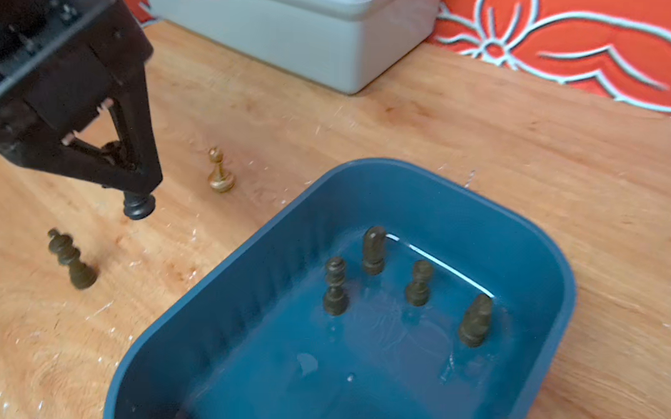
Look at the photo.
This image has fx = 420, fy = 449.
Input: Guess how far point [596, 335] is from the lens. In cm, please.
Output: 29.8 centimetres.
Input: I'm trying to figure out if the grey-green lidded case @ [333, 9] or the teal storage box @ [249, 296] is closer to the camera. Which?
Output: The teal storage box.
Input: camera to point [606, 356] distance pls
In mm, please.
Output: 287 millimetres.
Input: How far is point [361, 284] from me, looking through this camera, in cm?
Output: 32.0 centimetres.
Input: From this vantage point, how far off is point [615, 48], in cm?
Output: 49.5 centimetres.
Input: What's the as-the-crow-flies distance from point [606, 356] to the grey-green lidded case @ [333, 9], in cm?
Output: 35.6 centimetres.
